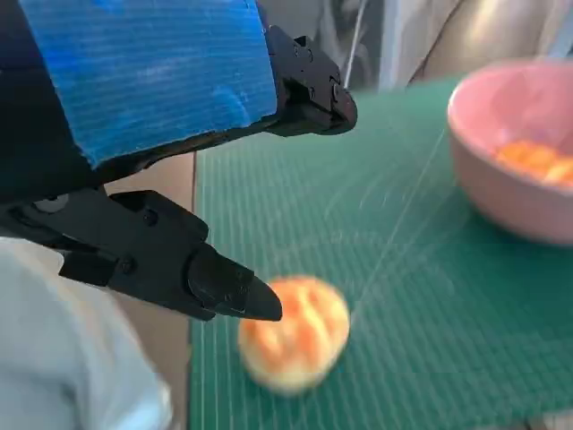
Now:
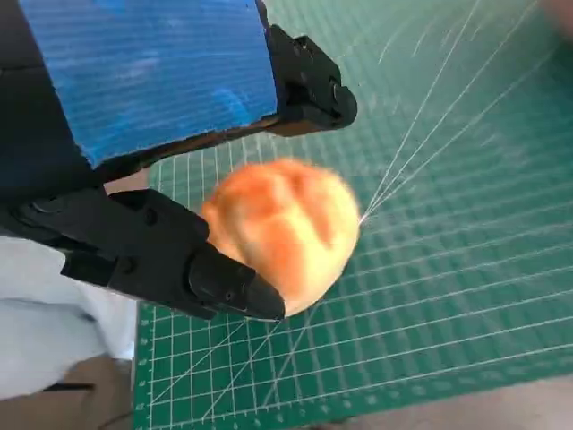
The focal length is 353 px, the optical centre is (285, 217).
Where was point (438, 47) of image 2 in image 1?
[399, 201]
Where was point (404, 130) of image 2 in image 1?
[377, 259]
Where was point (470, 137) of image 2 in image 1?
[420, 269]
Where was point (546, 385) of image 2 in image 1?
out of view
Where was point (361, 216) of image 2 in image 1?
[350, 320]
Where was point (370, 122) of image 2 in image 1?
[354, 248]
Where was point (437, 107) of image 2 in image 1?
[399, 245]
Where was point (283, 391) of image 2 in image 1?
out of view
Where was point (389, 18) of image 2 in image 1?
[366, 174]
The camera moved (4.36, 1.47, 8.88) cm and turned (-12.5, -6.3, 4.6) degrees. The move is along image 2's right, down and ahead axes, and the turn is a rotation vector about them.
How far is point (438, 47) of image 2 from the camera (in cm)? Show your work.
In image 1: (399, 201)
Lens distortion: small
Corrected for the turn = (399, 201) rotated by (12.5, 6.3, -4.6) degrees = (444, 108)
Disparity in y = 108 − 47 = 61 px
Pixels from centre = 108 − 217 = -109 px
Depth = (focal length × move down − pixels from centre × move ahead) / disparity = (353 × 1.47 − (-109) × 8.88) / 61 = (518.91 − (-967.92)) / 61 = 1486.83 / 61 = 24.4 cm
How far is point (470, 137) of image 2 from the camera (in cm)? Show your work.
In image 1: (420, 269)
Lens distortion: small
Corrected for the turn = (420, 269) rotated by (12.5, 6.3, -4.6) degrees = (467, 179)
Disparity in y = 179 − 137 = 42 px
Pixels from centre = 179 − 217 = -38 px
Depth = (focal length × move down − pixels from centre × move ahead) / disparity = (353 × 1.47 − (-38) × 8.88) / 42 = (518.91 − (-337.44)) / 42 = 856.35 / 42 = 20.4 cm
